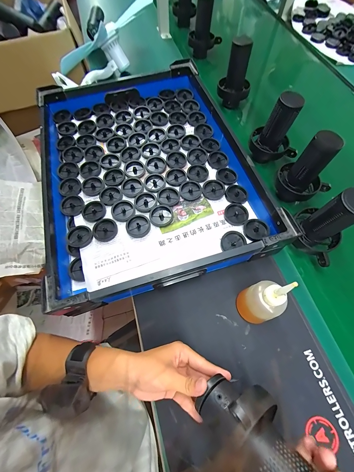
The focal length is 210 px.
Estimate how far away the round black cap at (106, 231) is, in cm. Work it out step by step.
Endpoints: (92, 230), (117, 230)
Actual size ≈ 5.6 cm
Size in the image = 117 − 92 = 25 px
Depth = focal length × actual size / size in the image = 210 × 5.6 / 25 = 47.0 cm
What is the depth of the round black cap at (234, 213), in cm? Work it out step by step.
Endpoints: (223, 214), (248, 214)
Actual size ≈ 5.5 cm
Size in the image = 248 − 223 = 25 px
Depth = focal length × actual size / size in the image = 210 × 5.5 / 25 = 46.2 cm
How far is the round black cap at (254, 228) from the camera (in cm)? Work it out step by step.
Endpoints: (243, 229), (268, 230)
Actual size ≈ 5.4 cm
Size in the image = √((268 − 243)² + (230 − 229)²) = 25 px
Depth = focal length × actual size / size in the image = 210 × 5.4 / 25 = 45.4 cm
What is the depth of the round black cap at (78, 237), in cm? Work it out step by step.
Endpoints: (67, 237), (92, 237)
Actual size ≈ 5.6 cm
Size in the image = 92 − 67 = 25 px
Depth = focal length × actual size / size in the image = 210 × 5.6 / 25 = 47.0 cm
